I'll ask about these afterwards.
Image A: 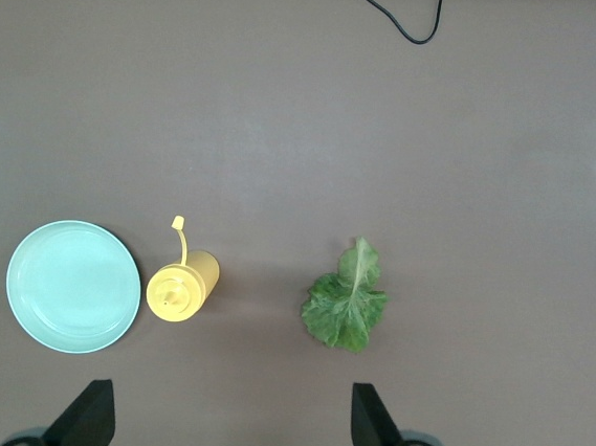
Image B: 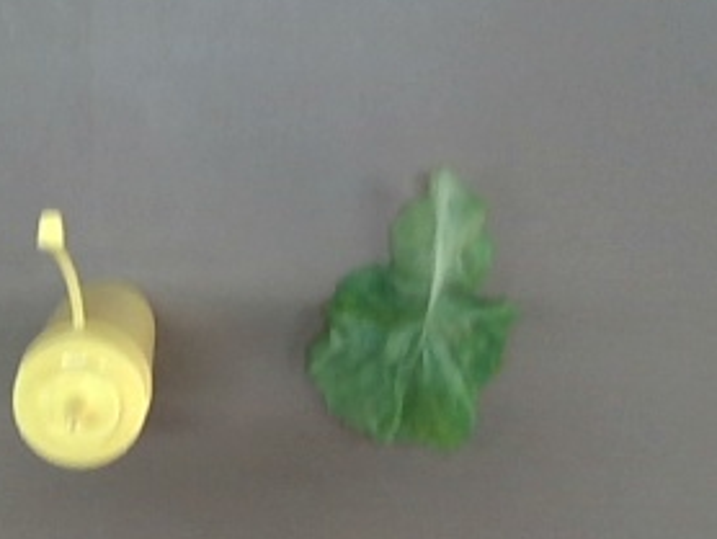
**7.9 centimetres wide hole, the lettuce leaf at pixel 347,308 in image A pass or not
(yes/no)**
no

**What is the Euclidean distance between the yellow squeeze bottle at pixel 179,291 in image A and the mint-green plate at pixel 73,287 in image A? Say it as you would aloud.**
twenty-six centimetres

